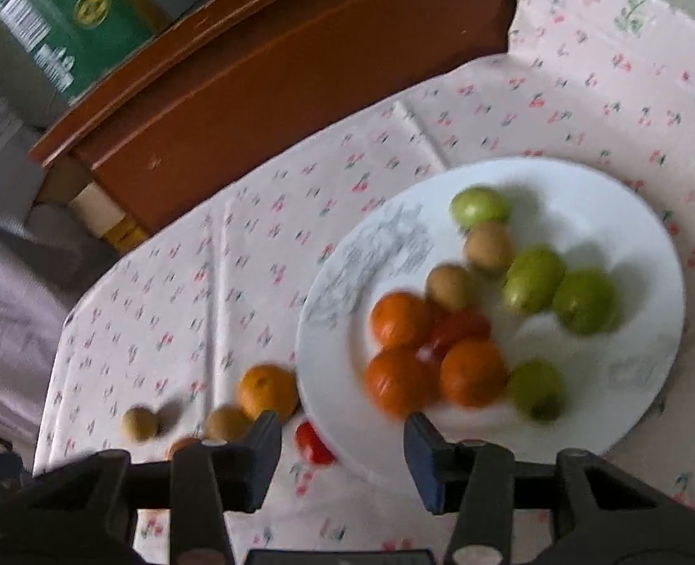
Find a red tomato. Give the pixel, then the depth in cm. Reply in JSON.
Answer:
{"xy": [459, 325], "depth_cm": 21.1}

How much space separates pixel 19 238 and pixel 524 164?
0.621 meters

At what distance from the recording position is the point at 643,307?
7.13 inches

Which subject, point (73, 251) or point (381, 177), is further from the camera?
point (73, 251)

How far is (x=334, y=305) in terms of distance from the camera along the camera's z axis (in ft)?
0.897

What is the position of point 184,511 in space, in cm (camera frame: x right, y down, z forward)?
(-2.6, 3.6, 6.5)

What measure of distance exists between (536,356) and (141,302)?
1.157 feet

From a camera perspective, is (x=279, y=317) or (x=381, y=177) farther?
(x=381, y=177)

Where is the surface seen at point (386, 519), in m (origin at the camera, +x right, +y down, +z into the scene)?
(0.018, 0.105, 0.189)

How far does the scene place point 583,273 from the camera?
0.186 meters

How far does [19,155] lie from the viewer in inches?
22.62

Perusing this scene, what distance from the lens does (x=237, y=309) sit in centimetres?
33.3

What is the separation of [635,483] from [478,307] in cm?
16.2

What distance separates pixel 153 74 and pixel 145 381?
257 millimetres

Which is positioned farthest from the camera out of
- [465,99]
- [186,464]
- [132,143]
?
[132,143]

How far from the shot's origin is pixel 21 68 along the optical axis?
629mm

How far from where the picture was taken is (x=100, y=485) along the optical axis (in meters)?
0.068

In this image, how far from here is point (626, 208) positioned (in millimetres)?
214
